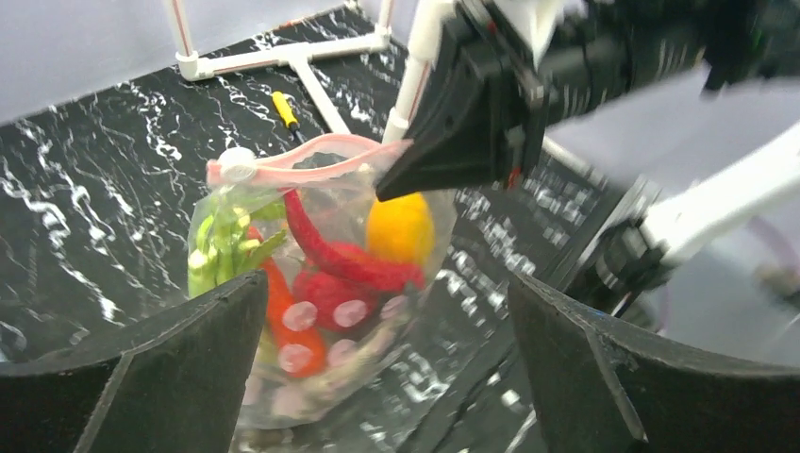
### Find the distance between the yellow fruit @ (401, 235) and the camera. Answer in a sentence.
In this image, the depth of the yellow fruit @ (401, 235) is roughly 0.310 m.

### What's the remaining forward stroke to the red chili @ (381, 274)? Answer in a sentence.
In the pointing direction, the distance still to close between the jaws and the red chili @ (381, 274) is 0.091 m.

